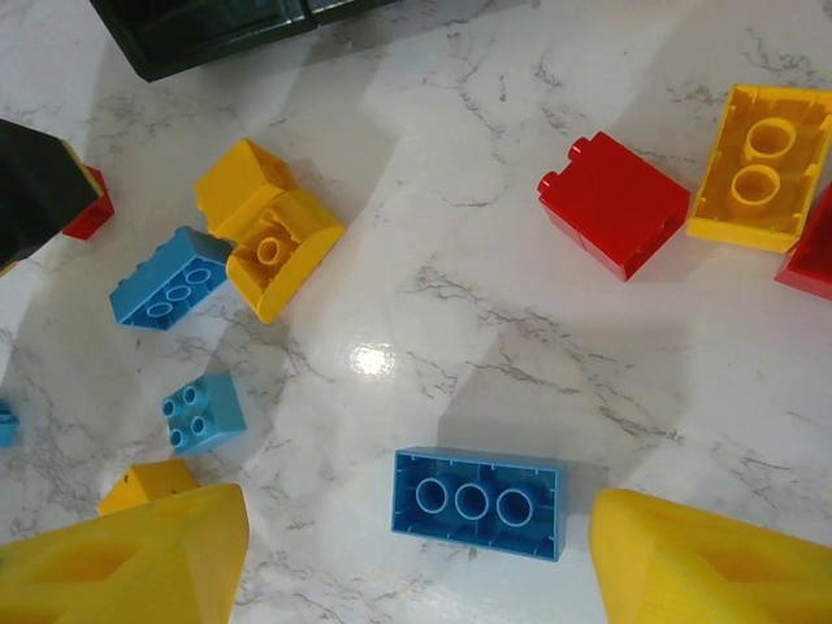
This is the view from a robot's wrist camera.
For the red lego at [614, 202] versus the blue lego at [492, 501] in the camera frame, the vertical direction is up.
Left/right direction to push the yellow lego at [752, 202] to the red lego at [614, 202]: left.
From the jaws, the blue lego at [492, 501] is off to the right as seen in the photo.
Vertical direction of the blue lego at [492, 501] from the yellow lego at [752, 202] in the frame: down
